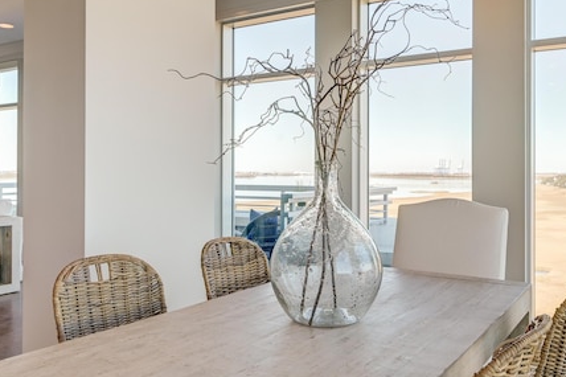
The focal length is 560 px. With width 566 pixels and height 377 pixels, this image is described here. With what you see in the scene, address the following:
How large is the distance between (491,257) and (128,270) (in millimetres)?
1665

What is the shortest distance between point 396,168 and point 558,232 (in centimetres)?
139

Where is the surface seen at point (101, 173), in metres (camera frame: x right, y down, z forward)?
(-0.87, -0.07, 2.74)

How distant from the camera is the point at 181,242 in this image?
127 inches

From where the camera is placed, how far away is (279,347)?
1.51 m

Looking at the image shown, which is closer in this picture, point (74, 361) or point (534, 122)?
point (74, 361)

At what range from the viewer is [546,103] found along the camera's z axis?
13.0 feet

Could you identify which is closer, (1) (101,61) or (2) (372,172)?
(1) (101,61)

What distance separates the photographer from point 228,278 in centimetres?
233

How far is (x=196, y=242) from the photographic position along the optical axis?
333cm

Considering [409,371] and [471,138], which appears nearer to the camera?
[409,371]

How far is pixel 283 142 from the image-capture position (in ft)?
18.3

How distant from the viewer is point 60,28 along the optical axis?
2.74m

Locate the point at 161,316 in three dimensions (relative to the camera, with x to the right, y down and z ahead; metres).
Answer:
(-0.38, 0.40, 1.80)

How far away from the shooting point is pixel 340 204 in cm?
174

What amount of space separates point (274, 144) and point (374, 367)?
14.4 feet

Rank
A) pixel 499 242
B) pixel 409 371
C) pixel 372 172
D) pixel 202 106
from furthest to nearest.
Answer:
1. pixel 372 172
2. pixel 202 106
3. pixel 499 242
4. pixel 409 371

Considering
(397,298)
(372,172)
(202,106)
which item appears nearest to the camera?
(397,298)

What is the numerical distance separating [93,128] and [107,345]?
55.9 inches

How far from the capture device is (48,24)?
2.79 m

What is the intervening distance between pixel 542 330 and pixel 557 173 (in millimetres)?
3177

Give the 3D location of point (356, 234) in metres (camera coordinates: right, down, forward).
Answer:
(0.23, 0.14, 1.73)

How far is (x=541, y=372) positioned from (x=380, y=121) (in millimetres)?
3492
